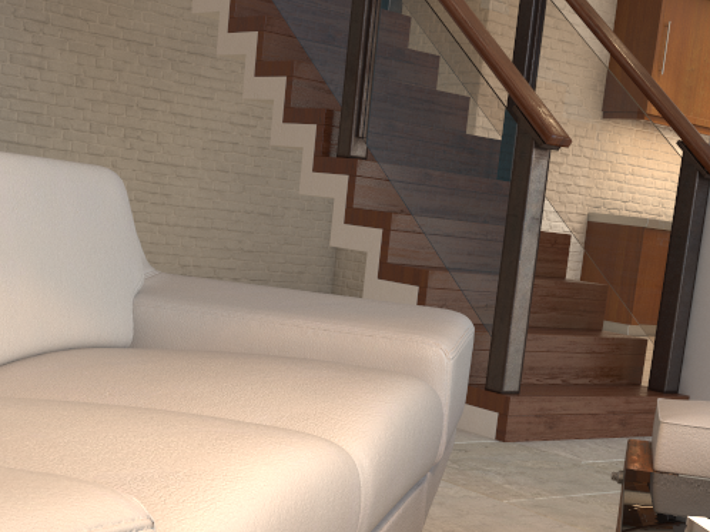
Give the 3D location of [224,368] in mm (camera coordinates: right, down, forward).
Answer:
(-222, 177, 2145)

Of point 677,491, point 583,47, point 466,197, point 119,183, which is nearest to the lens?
point 677,491

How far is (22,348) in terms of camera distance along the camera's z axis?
2.21m

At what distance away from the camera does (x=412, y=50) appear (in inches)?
190

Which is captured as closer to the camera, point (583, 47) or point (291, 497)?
point (291, 497)

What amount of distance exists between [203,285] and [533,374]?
2.02 m

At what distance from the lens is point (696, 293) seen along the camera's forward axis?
191 inches

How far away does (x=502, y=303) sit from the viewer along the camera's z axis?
4.30 meters

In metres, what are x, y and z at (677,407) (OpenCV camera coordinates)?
(0.66, 0.28, 2.48)

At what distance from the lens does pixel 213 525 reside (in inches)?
47.5

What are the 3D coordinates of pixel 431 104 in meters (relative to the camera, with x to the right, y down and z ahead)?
(0.29, -0.59, 4.72)

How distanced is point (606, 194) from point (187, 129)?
16.6 ft

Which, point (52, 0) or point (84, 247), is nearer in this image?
point (84, 247)

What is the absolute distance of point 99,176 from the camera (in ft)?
8.84

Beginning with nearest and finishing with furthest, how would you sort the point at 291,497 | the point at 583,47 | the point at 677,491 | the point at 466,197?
1. the point at 291,497
2. the point at 677,491
3. the point at 466,197
4. the point at 583,47

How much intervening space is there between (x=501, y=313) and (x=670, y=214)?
1024 millimetres

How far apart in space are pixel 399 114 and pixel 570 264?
5436 millimetres

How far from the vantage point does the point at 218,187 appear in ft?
32.2

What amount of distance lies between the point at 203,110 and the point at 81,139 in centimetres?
100

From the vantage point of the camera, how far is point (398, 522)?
229 cm

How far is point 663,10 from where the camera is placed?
9.68 m

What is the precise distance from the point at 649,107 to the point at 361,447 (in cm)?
831
